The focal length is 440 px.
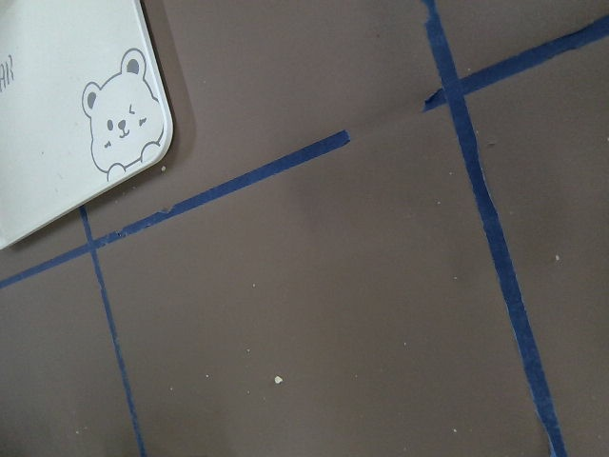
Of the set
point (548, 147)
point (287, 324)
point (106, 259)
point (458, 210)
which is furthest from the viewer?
point (106, 259)

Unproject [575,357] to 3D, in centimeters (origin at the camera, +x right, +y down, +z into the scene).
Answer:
(14.7, 7.1, 24.0)

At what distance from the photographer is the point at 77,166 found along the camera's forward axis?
1.532 ft

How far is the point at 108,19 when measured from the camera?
1.371 feet

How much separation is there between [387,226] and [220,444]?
10.21 inches

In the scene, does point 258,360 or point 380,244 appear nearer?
point 380,244

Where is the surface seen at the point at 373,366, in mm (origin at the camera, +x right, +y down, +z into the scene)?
(47, 97, 307)

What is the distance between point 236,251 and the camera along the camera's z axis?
364 millimetres

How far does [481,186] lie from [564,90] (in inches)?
2.51

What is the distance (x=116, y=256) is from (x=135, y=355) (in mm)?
103

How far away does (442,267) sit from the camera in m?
0.27

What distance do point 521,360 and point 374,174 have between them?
143 millimetres

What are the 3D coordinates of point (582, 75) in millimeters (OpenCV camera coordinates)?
(143, -78, 225)

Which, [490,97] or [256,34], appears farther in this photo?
[256,34]

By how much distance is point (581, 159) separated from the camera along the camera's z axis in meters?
0.23

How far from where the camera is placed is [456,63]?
10.15 inches

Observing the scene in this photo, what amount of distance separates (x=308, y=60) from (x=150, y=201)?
0.669ft

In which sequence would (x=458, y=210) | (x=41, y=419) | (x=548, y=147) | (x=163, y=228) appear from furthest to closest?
(x=41, y=419) → (x=163, y=228) → (x=458, y=210) → (x=548, y=147)

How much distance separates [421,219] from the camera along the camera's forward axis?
0.28 meters

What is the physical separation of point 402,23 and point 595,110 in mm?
120

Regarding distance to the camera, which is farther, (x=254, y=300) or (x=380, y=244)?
(x=254, y=300)

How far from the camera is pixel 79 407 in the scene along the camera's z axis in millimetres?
521

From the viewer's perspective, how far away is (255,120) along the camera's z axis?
340mm
